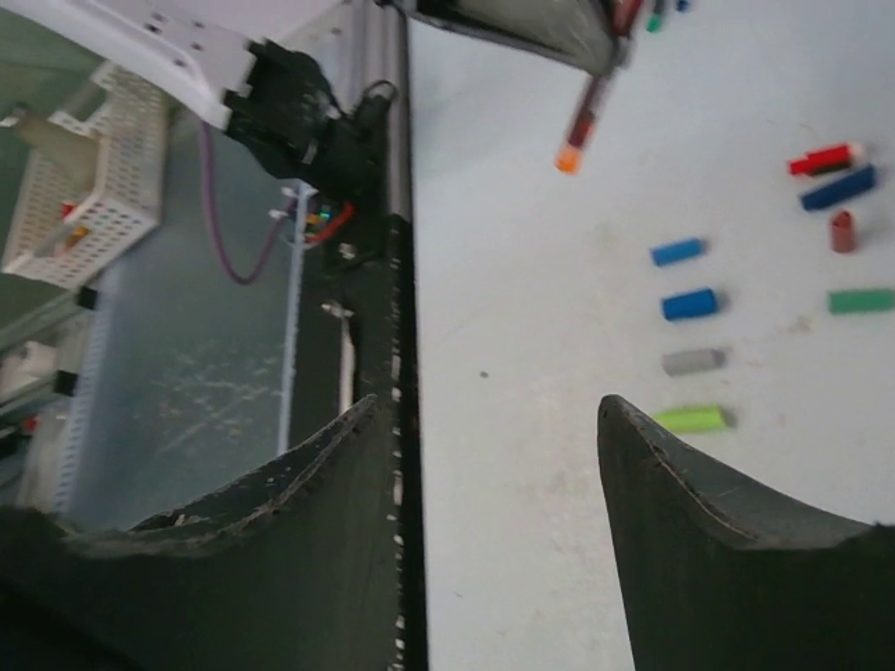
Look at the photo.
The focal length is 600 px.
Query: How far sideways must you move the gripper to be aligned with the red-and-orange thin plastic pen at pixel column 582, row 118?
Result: It comes to 0.036 metres right.
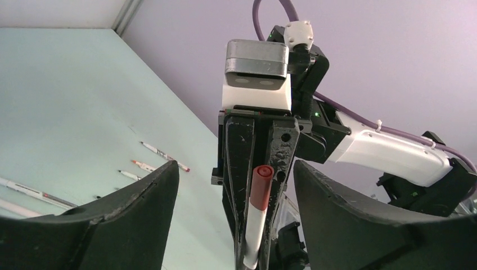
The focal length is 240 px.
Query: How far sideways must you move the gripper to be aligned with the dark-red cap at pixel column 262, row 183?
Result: It comes to 0.016 metres right.
